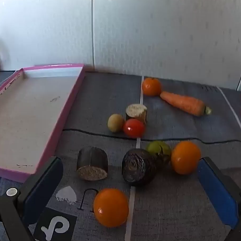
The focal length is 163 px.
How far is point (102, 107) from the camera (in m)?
0.286
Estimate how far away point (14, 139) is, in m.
0.207
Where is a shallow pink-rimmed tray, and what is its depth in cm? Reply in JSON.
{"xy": [23, 114], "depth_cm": 25.6}
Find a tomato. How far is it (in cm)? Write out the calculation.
Position in the image: (134, 128)
Endpoints: (124, 123), (143, 133)
Size in the image = √((143 - 124)² + (133 - 123)²) = 21 px
True size ≈ 3.0 cm
Distance from the camera = focal length · true size / size in the image = 163 · 3.0 / 21 = 23.3 cm
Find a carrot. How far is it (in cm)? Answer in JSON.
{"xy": [185, 103], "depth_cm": 27.4}
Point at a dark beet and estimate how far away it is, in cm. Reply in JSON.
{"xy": [138, 167], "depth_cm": 16.1}
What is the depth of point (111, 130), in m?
0.230
